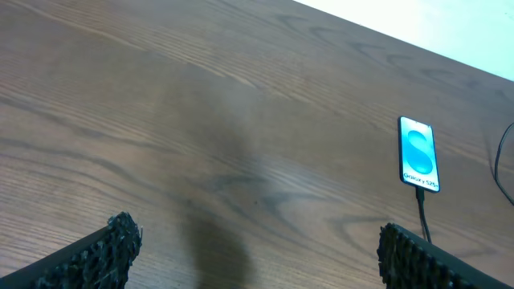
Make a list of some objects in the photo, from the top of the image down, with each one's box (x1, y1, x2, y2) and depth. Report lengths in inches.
1. smartphone: [398, 116, 440, 193], 19.6 in
2. black cable: [416, 186, 432, 244], 18.1 in

